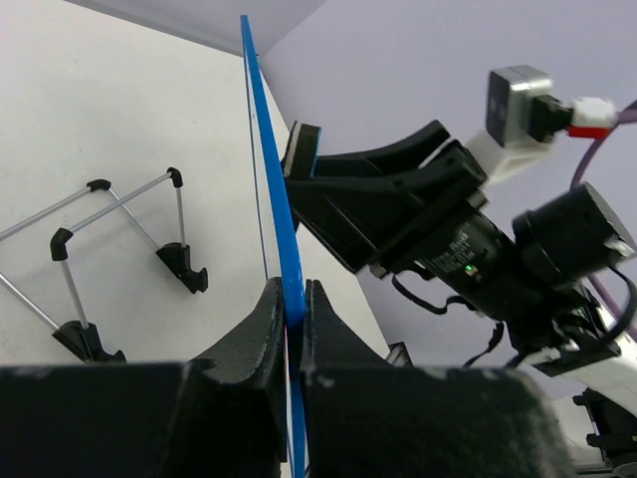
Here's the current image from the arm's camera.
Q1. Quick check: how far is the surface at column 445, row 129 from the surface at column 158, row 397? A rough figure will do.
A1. The distance is about 28 centimeters.

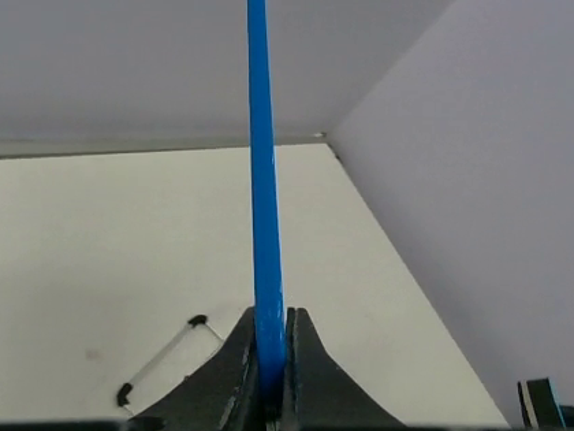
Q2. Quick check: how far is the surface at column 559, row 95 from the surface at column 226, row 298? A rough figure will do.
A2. The distance is about 60 centimeters.

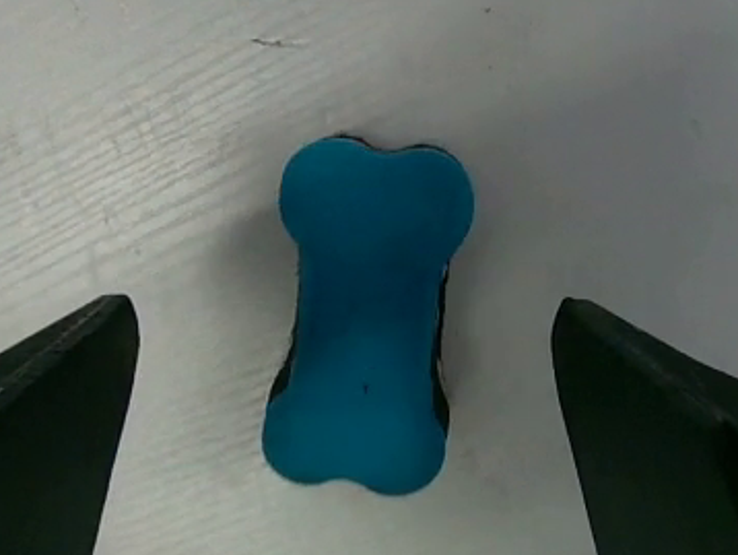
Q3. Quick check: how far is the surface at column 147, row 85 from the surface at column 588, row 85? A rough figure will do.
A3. The distance is about 10 centimeters.

